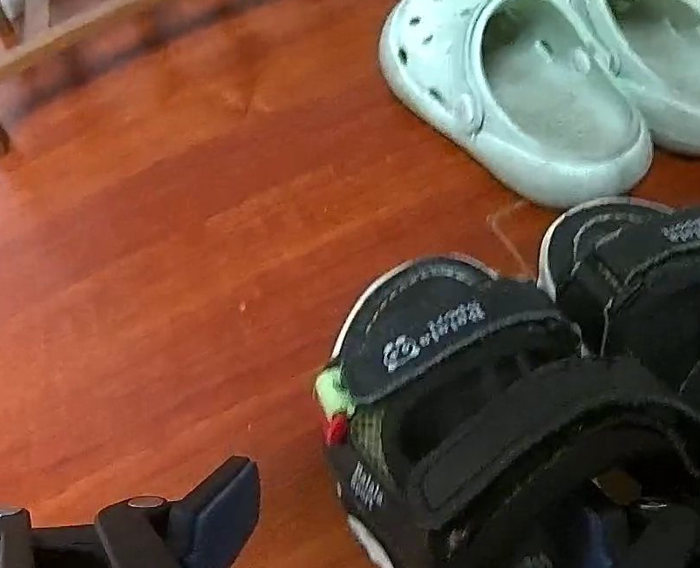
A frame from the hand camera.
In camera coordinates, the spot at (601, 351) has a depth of 7.2 inches.
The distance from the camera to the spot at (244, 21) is 16.6 inches.
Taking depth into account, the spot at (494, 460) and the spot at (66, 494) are 7.4 inches apart.
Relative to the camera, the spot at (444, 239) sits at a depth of 10.8 inches.
